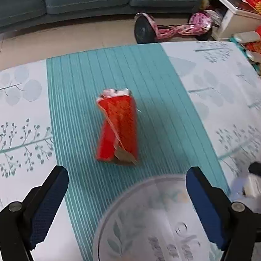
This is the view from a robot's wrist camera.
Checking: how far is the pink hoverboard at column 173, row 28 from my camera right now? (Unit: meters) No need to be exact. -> approx. 1.32 m
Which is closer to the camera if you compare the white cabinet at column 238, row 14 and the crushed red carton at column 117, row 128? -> the crushed red carton
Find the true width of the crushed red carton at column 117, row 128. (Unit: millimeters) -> approx. 45 mm
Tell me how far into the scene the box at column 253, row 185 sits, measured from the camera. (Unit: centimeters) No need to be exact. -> approx. 22 cm
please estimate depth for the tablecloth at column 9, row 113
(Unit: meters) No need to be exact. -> approx. 0.26 m
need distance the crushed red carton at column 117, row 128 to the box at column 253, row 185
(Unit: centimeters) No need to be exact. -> approx. 21 cm
